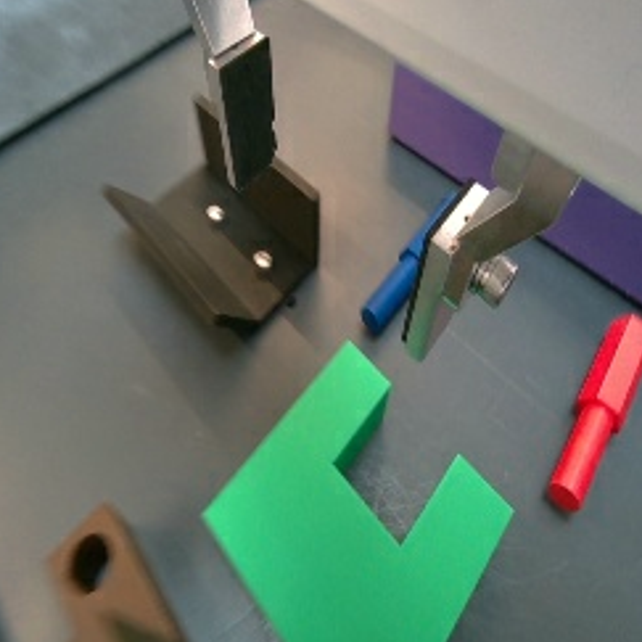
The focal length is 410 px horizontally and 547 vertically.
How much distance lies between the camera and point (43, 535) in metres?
0.206

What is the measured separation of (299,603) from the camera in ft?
0.551

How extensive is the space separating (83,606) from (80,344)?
0.133 m

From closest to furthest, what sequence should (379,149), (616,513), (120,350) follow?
1. (616,513)
2. (120,350)
3. (379,149)

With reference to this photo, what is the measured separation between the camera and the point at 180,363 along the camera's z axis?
0.253 metres

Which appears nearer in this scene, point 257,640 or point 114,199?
point 257,640

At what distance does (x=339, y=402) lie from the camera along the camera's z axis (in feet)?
0.684

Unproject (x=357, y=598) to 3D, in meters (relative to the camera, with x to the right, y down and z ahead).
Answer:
(0.015, 0.086, 0.169)

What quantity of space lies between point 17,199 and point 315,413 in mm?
285

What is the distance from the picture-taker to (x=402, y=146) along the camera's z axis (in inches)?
13.65

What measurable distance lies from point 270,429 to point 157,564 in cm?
7.7

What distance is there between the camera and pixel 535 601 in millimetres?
197

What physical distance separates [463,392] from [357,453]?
70mm

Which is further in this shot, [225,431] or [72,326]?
[72,326]

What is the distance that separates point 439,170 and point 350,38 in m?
0.171

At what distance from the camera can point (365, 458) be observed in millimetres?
227

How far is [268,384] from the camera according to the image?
247 millimetres

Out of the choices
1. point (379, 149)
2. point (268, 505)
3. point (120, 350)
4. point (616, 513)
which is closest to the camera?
point (268, 505)

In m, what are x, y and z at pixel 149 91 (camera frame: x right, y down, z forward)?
(-0.163, -0.164, 0.384)

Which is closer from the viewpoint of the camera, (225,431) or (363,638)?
(363,638)

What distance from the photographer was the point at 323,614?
0.166 m

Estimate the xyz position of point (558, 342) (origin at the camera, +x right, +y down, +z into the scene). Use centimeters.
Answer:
(14.9, 1.0, 26.2)

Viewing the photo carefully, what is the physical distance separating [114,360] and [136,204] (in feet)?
0.267
